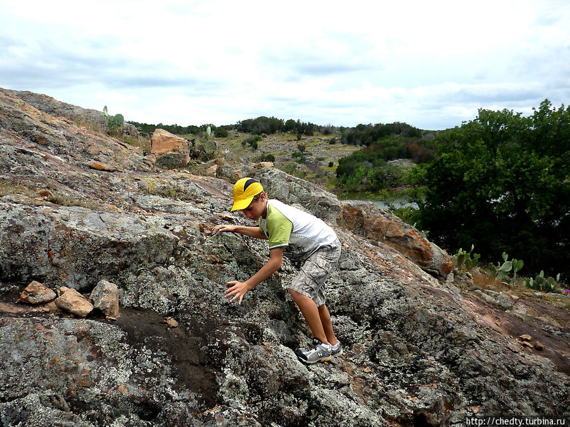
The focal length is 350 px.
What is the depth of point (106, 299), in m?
2.883
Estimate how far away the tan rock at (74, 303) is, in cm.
271.7
